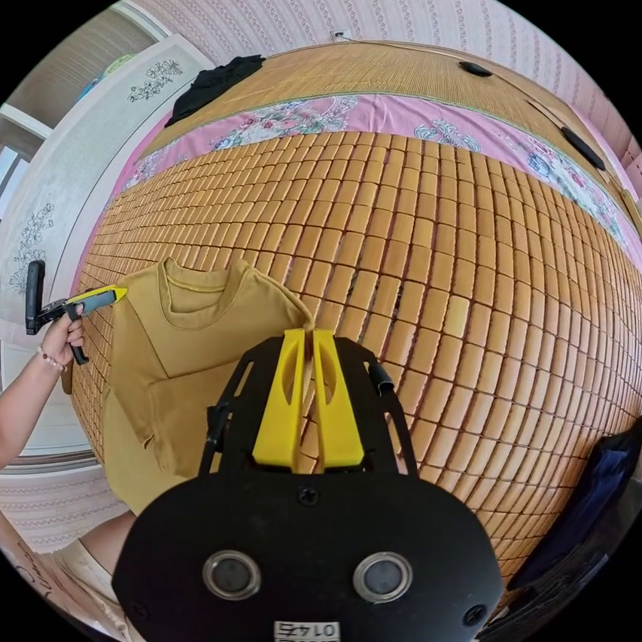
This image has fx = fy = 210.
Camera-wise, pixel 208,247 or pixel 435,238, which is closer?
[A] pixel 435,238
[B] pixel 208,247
[A] pixel 435,238
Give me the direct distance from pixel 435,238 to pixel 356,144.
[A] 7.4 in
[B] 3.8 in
[A] 7.4 in
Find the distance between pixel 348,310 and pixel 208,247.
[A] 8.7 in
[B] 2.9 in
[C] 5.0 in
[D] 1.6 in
[A] 8.7 in
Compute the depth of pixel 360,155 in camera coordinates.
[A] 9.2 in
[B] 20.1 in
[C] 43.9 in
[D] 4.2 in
[A] 9.2 in
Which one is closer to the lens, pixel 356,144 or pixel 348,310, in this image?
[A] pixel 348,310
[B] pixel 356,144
[A] pixel 348,310
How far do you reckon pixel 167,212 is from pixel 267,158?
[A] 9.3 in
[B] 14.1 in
[A] 9.3 in
